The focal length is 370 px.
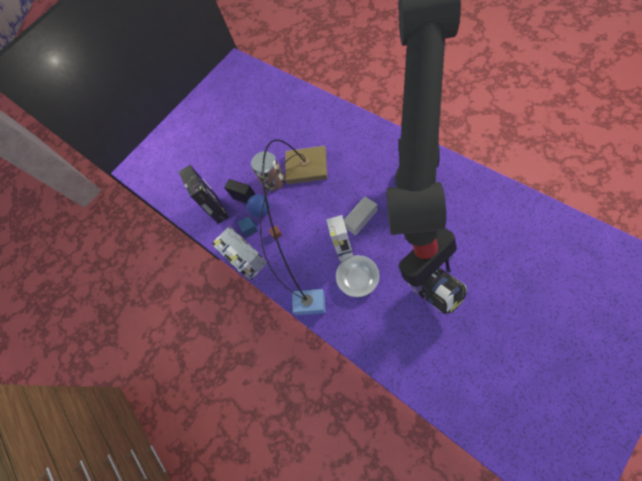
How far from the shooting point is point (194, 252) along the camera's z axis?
2.137m

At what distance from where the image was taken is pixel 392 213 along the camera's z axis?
61.9 cm

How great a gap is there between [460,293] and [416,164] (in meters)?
0.346

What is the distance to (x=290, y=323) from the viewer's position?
1.883m

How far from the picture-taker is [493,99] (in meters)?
2.179

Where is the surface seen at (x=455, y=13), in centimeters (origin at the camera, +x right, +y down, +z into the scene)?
(21.9, -37.0, 60.3)

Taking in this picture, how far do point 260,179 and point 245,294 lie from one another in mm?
1042

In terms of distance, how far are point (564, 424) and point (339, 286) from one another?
566mm

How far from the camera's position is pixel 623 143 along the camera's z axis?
1.936m

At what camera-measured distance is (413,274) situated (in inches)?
28.69

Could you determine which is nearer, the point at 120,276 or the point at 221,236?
the point at 221,236

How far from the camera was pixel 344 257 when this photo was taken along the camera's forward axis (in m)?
0.986

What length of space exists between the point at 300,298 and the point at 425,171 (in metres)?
0.480

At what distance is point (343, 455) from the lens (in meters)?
1.621

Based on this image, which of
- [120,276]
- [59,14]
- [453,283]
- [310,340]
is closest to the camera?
[453,283]

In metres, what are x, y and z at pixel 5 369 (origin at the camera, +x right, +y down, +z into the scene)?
(-1.758, 0.717, 2.066)

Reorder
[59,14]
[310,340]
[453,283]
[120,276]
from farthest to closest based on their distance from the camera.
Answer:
[120,276] → [310,340] → [59,14] → [453,283]

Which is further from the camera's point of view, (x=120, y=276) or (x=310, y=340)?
(x=120, y=276)

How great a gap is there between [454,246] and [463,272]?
213mm

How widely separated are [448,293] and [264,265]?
1.640ft

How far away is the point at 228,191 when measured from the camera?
43.17 inches

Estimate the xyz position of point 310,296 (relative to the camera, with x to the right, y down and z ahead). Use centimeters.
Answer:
(-2.5, 14.2, 94.2)
